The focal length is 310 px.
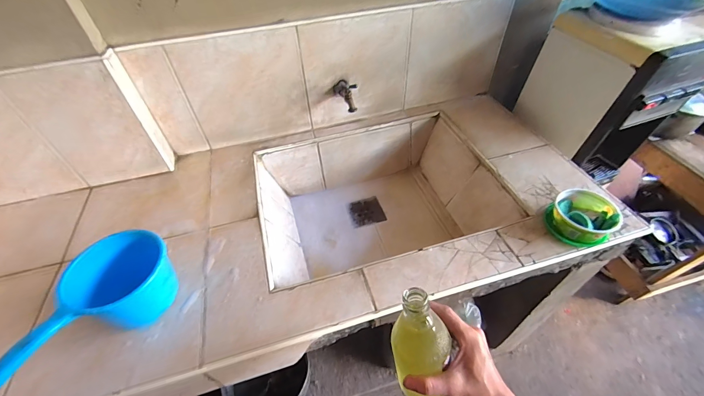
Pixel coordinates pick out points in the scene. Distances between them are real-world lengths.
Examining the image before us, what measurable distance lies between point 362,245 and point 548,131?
675mm

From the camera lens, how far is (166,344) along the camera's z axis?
1.764ft

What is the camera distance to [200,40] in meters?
0.71

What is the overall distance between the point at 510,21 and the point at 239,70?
81.3 centimetres

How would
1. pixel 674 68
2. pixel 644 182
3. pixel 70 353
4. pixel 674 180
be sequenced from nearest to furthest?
pixel 70 353 < pixel 674 68 < pixel 674 180 < pixel 644 182

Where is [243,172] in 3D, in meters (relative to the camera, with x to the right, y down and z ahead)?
(-0.297, -0.071, 0.842)

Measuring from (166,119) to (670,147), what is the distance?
5.683 feet

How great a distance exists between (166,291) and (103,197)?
44.9 cm

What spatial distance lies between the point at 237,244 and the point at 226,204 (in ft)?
0.45

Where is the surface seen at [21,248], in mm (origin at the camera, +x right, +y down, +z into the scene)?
(-789, 122, 732)

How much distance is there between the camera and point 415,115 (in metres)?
1.02

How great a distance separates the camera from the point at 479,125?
0.94m

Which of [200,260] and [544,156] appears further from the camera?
[544,156]

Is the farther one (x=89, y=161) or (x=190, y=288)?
(x=89, y=161)

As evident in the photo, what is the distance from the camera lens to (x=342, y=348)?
122.2 centimetres

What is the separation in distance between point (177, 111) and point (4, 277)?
1.759ft

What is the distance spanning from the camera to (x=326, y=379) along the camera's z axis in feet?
3.81

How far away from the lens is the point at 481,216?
82.2 cm

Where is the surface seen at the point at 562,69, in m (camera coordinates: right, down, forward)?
(0.589, -0.360, 0.857)

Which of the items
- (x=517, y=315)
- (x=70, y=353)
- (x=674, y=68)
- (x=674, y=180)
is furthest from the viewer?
(x=674, y=180)

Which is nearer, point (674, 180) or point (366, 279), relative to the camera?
point (366, 279)

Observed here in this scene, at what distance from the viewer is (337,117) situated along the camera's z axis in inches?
37.98

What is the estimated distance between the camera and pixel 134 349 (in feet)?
1.72
